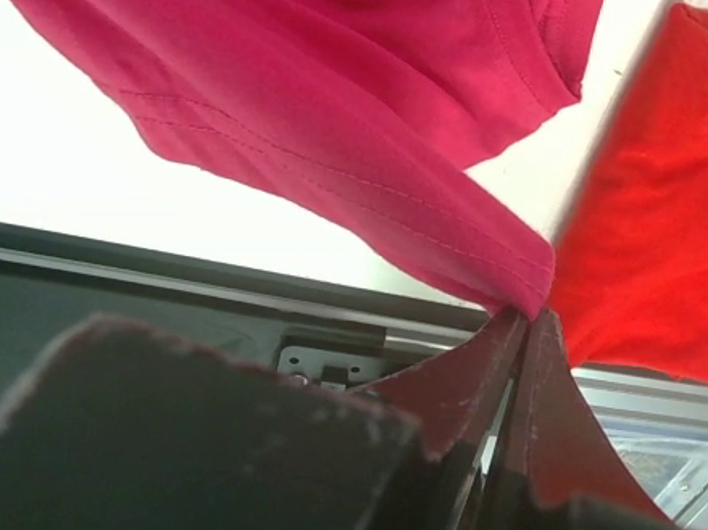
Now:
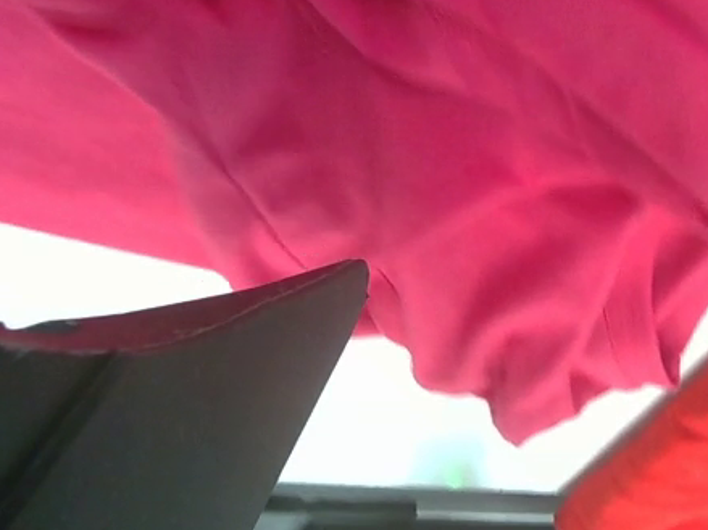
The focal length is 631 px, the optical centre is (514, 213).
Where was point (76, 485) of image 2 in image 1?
on the gripper
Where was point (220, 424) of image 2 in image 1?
on the gripper
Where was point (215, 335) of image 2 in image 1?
on the gripper
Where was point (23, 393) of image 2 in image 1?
on the gripper
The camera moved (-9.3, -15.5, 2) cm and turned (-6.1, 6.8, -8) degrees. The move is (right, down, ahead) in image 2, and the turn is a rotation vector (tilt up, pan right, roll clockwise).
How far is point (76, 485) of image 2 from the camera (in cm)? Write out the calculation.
In image 1: it moves with the camera, so can't triangulate
Estimated depth ≈ 6.3 cm
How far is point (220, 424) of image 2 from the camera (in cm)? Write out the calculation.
In image 1: it moves with the camera, so can't triangulate
Estimated depth ≈ 9.0 cm
